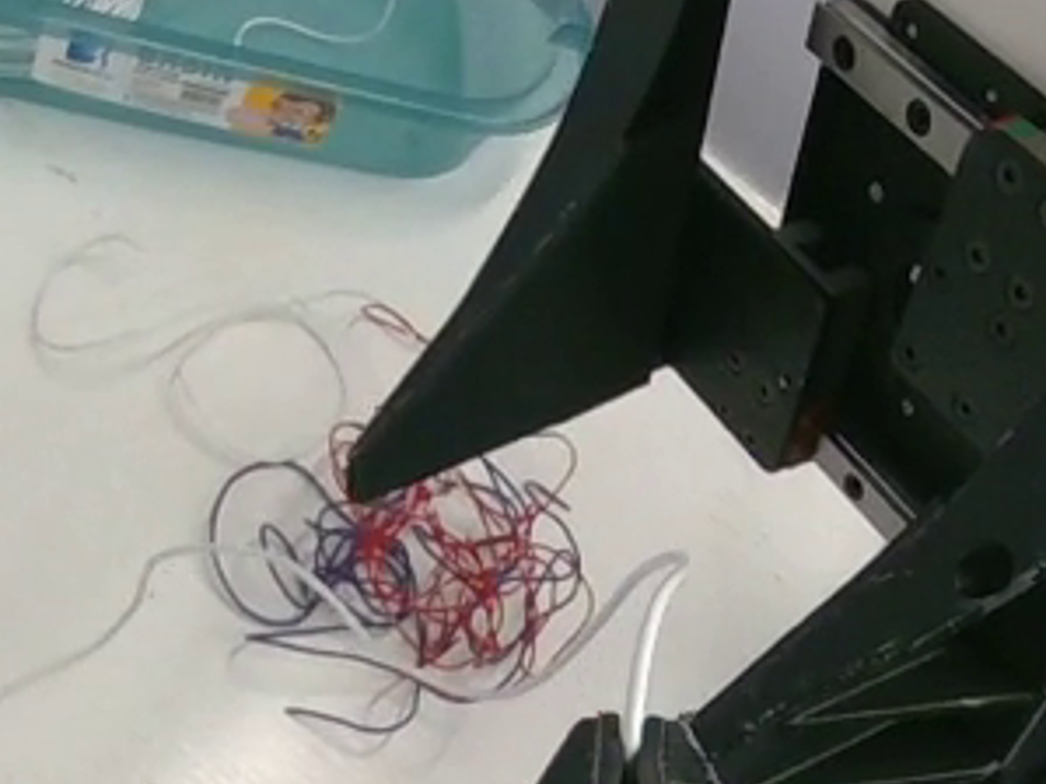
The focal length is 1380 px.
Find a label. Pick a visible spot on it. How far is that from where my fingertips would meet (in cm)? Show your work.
Where the fingertips would meet: at (630, 750), depth ≈ 14.9 cm
Label: at (134, 78), depth ≈ 58.2 cm
Ahead = object depth − fingertip depth = 58.2 − 14.9 = 43.3 cm
Right of the fingertips ≈ -21.6 cm
Down from the fingertips ≈ -23.6 cm
Straight-line distance = √(ahead² + right² + down²) = √(43.3² + (-21.6)² + (-23.6)²) = 53.8 cm
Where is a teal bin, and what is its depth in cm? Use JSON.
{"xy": [393, 26], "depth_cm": 72.3}
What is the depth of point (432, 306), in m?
0.665
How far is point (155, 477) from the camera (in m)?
0.568
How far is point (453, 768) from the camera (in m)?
0.579
